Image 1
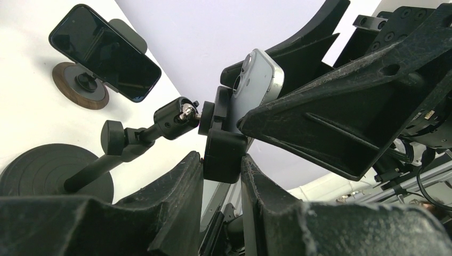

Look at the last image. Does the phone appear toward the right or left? left
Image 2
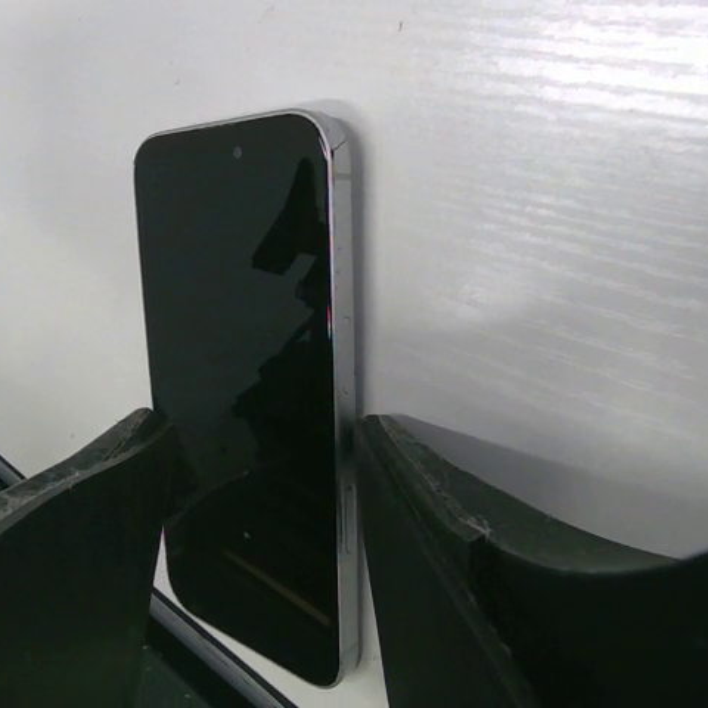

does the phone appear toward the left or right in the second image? left
